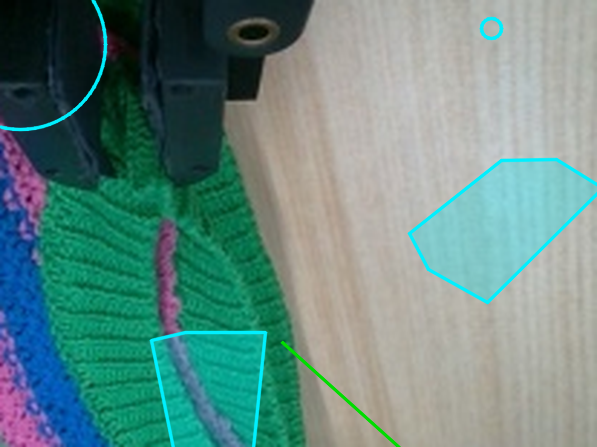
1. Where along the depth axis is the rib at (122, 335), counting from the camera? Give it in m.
0.126 m
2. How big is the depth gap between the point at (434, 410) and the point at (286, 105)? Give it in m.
0.050 m
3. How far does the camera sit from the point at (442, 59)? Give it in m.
0.118 m
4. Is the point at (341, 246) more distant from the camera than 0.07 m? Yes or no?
Yes
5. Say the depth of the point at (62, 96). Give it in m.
0.070 m
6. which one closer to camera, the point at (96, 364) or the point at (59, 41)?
The point at (59, 41)
